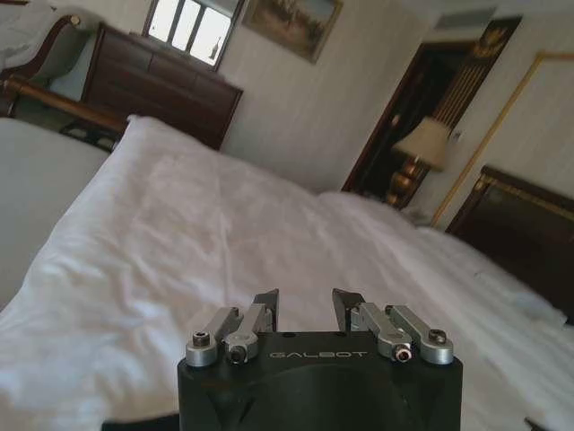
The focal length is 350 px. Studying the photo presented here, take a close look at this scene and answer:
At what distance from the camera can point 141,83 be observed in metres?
2.823

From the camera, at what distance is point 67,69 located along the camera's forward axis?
9.412 ft

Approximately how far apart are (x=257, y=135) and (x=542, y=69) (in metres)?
2.429

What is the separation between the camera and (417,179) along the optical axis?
2.870m

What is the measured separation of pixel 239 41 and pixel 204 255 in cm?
309.5

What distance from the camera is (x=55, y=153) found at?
1.284 meters

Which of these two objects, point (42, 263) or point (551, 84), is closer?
point (42, 263)

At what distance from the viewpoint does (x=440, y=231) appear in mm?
2620

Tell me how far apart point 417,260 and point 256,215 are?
660mm

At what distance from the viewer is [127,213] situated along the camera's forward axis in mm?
778

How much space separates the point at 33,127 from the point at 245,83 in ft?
7.693

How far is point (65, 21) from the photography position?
2.330 m

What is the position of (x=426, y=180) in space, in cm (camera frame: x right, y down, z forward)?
(114.9, -34.2, 295.3)

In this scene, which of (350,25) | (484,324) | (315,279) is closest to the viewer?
(315,279)

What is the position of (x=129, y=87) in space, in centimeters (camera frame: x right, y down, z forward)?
(-127.9, -106.9, 281.7)

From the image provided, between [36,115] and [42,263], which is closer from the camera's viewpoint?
[42,263]

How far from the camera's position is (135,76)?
9.171ft

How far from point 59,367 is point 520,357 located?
1067 millimetres

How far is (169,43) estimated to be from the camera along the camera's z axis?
3.125m

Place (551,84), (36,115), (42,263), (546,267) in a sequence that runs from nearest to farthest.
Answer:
(42,263) < (546,267) < (551,84) < (36,115)

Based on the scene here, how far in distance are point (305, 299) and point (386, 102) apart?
3.563 m

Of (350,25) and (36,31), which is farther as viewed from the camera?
(350,25)

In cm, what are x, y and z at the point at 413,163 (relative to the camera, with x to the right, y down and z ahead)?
(98.4, -45.3, 280.7)
